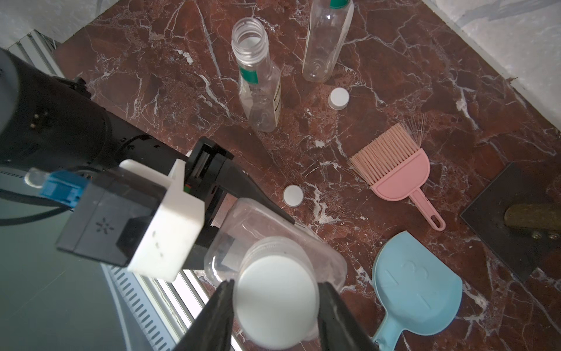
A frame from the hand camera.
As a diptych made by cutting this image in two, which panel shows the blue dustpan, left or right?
right
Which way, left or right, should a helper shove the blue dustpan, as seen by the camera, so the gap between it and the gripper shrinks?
left
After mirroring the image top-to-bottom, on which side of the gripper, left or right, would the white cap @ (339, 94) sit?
right
